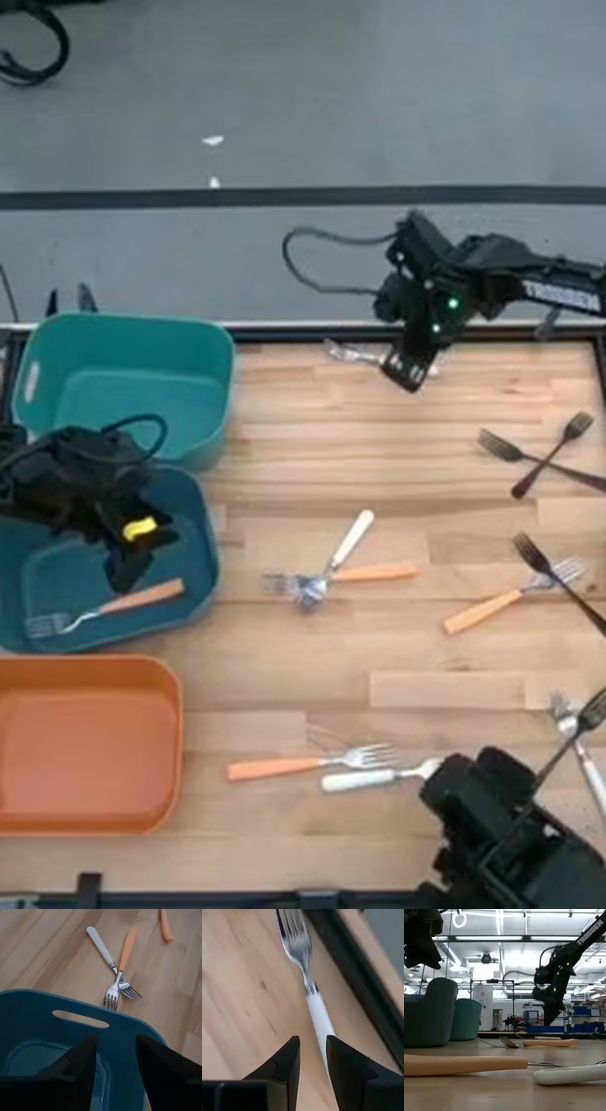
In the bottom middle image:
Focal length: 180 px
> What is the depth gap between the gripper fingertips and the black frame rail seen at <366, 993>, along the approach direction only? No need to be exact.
5 centimeters
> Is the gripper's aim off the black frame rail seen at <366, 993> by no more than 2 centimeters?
No
